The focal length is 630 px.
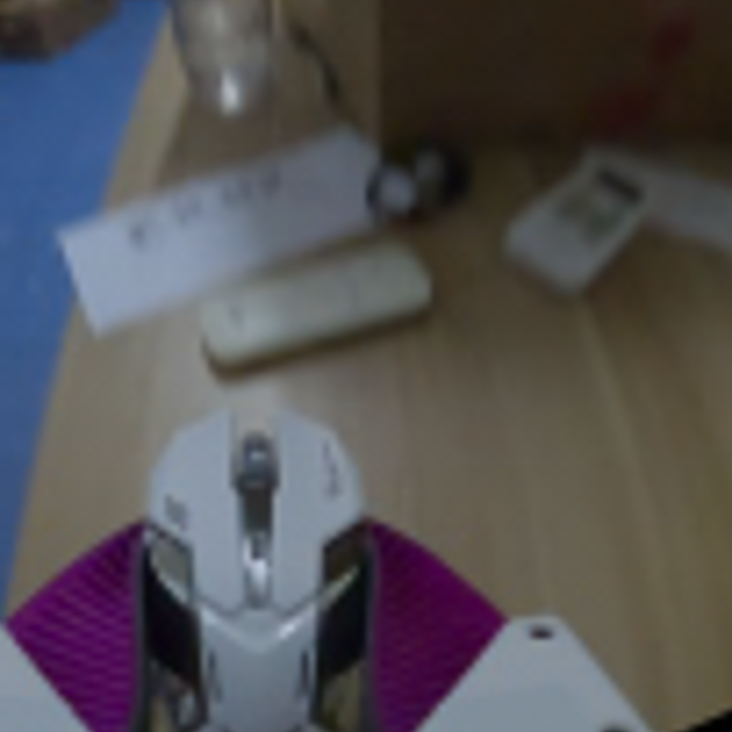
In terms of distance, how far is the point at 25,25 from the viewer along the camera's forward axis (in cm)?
193.2

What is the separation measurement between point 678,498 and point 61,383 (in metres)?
0.31

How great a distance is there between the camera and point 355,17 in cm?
36.5

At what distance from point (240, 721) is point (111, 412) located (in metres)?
0.21

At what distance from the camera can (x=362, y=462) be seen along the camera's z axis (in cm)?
27.8

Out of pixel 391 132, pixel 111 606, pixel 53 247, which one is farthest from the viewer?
pixel 53 247

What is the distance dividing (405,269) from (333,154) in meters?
0.14

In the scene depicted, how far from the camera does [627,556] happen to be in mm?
253

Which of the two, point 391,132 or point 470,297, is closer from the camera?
point 470,297

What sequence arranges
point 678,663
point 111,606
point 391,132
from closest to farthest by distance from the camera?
point 111,606 < point 678,663 < point 391,132

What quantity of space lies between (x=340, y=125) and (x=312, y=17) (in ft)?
0.41

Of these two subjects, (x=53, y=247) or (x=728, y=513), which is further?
(x=53, y=247)

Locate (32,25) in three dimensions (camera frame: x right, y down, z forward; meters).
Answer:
(-1.262, -1.324, 1.929)

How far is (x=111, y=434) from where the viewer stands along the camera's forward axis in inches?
10.96

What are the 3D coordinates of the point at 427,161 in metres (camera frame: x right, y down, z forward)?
(0.042, -0.129, 0.388)

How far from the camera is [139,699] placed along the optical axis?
3.24 inches

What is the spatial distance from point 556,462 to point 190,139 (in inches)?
13.25

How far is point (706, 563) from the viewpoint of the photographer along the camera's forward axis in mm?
248

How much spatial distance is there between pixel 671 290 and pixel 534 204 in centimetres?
10.6

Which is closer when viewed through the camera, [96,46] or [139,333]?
[139,333]

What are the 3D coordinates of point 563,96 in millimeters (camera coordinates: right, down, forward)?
(146, -181, 397)

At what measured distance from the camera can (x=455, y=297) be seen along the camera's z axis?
34.1 centimetres

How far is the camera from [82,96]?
1.84 metres
